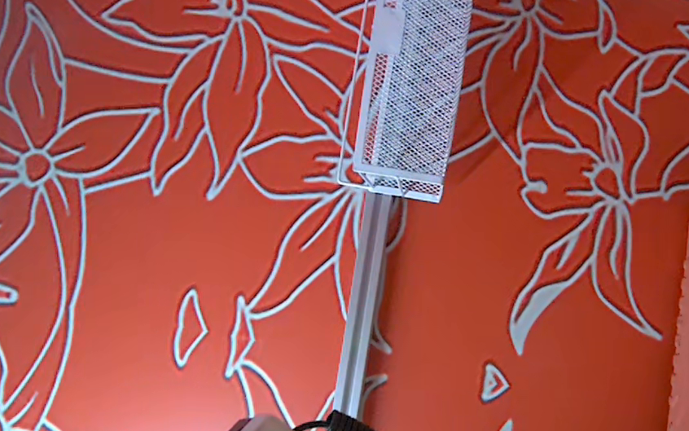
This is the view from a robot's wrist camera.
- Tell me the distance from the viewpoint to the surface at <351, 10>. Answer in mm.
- Approximately 693 millimetres
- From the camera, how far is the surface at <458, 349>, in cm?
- Approximately 63.4 centimetres
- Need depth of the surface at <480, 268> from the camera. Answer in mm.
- Approximately 638 millimetres
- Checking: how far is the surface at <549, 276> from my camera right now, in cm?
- Approximately 62.3 centimetres
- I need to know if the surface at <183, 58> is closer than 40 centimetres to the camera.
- Nope
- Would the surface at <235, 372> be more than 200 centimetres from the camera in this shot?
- Nope
